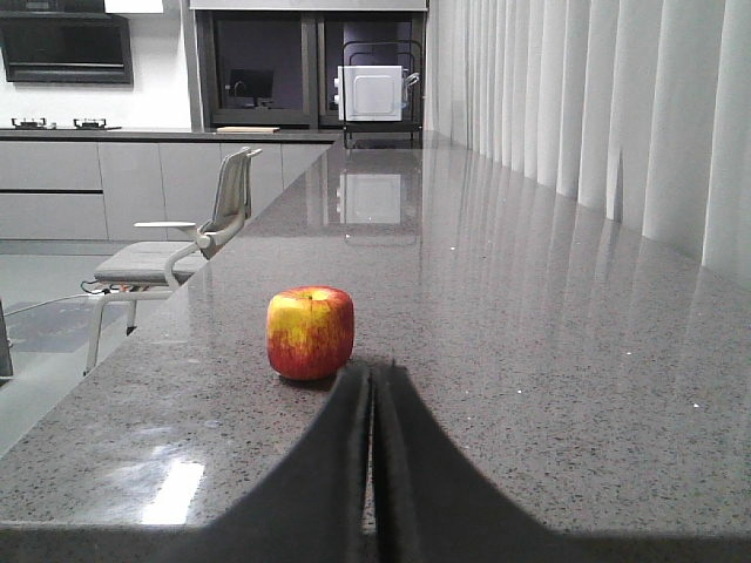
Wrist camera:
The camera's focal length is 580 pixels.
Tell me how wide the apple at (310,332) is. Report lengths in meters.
It's about 0.067 meters across.
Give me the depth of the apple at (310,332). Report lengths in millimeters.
Its depth is about 422 millimeters.
